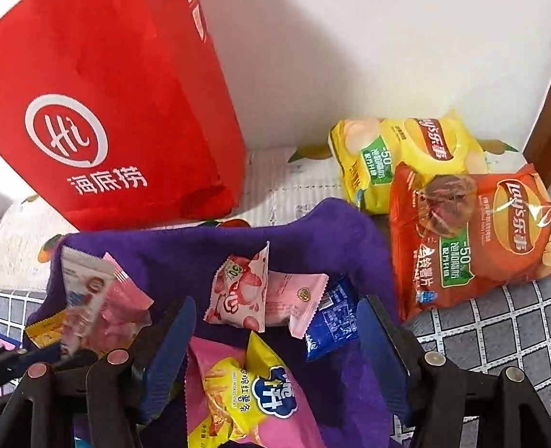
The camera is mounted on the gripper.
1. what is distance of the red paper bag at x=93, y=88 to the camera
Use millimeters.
Depth: 157 mm.
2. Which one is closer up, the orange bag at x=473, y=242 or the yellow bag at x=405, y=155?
The orange bag, I think.
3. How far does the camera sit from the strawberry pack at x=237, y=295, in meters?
Approximately 0.223 m.
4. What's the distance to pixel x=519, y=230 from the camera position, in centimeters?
The depth is 18.8 cm.
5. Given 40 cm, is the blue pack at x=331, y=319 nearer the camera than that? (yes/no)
yes
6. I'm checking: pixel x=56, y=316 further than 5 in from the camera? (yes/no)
yes
